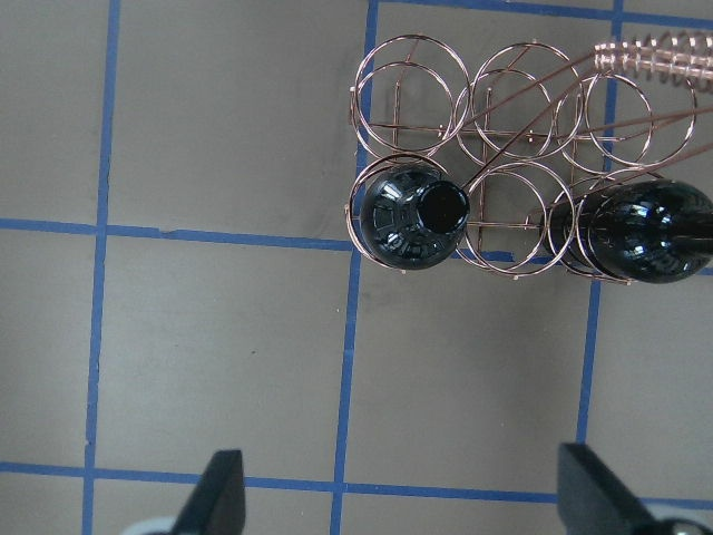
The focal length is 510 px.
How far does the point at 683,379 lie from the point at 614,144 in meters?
0.24

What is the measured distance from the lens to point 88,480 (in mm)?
501

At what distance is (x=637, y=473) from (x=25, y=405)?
1.991 ft

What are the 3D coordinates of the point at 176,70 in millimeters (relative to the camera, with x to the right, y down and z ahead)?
(-176, -182, 483)

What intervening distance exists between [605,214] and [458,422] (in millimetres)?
252

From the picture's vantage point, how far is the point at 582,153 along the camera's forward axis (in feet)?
1.63

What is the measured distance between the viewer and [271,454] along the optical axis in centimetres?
50.4

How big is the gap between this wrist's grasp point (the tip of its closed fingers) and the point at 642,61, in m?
0.16

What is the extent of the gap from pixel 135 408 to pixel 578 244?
429mm

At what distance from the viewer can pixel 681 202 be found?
0.33 m

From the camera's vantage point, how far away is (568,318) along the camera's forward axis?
0.50m

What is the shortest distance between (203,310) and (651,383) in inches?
17.53

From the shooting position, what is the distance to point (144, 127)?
1.593 ft

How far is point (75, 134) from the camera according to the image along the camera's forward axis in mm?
484

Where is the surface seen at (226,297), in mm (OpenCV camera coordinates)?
(-131, 32, 495)

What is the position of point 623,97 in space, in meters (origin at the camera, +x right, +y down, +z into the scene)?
(0.251, -0.161, 0.496)

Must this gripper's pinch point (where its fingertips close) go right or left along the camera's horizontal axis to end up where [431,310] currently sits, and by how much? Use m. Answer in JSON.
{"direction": "right", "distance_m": 0.056}

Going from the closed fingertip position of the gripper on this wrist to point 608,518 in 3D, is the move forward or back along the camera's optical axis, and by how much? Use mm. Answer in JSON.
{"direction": "back", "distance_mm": 44}

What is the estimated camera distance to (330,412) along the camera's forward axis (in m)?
0.50

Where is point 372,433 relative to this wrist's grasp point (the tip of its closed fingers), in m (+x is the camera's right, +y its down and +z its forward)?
(-0.002, 0.106, 0.345)

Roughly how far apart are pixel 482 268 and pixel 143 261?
31.9cm

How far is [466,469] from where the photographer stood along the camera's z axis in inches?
20.04
